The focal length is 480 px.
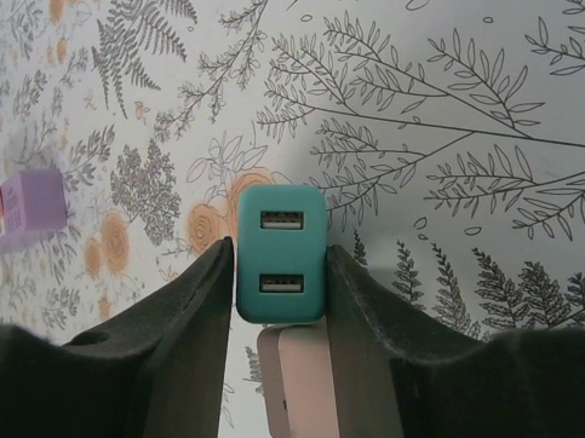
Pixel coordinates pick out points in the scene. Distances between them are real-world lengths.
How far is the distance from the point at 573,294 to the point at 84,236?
1.058 feet

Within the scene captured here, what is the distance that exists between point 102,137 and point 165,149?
0.083m

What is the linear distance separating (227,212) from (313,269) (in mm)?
97

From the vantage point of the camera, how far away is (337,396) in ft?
0.380

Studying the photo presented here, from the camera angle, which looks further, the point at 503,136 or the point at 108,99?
the point at 108,99

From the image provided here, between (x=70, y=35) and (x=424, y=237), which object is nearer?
(x=424, y=237)

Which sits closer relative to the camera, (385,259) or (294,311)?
(294,311)

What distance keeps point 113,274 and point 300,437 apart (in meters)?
0.206

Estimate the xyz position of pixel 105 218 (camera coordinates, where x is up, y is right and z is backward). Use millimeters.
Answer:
(1, -127, -321)

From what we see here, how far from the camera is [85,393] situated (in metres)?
0.048

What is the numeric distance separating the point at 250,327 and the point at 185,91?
0.121 m

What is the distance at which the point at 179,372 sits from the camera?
0.076 metres

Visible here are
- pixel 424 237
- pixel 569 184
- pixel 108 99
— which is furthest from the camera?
pixel 108 99

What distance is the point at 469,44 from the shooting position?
134mm

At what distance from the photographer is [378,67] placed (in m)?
0.156

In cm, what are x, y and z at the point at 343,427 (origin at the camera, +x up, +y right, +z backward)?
(-4.5, 1.1, -10.6)

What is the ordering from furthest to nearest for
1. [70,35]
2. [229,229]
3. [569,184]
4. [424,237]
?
[70,35], [229,229], [424,237], [569,184]

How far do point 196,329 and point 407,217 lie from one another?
3.43 inches

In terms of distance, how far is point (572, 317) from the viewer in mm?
123

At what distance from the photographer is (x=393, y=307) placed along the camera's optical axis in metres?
0.093

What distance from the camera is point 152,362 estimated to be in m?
0.061

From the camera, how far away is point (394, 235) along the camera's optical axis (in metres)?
0.158

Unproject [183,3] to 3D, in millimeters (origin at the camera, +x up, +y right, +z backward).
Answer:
(109, -55, -233)
